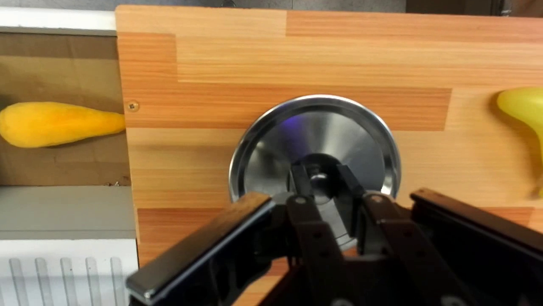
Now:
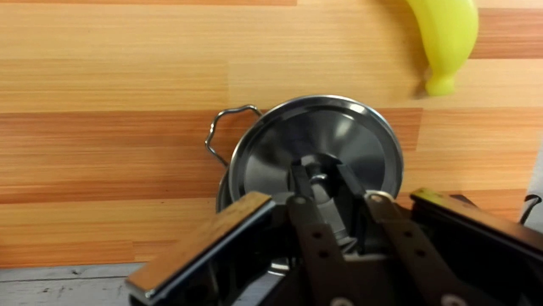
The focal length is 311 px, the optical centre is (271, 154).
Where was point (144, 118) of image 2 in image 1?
hidden
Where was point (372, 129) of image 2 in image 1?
moved
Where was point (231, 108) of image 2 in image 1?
hidden
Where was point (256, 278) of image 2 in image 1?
on the gripper
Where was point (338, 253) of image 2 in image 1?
on the gripper
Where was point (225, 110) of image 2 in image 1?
hidden
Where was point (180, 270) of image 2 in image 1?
on the gripper
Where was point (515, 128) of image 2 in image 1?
out of view
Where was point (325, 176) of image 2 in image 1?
moved
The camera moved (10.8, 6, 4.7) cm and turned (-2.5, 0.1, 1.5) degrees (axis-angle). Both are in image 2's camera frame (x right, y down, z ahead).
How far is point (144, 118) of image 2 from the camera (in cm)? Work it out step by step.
In image 1: hidden, so can't triangulate
Depth ~ 19.3 cm
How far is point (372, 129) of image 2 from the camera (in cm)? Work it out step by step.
In image 1: it moved, so can't triangulate
Depth ~ 17.2 cm
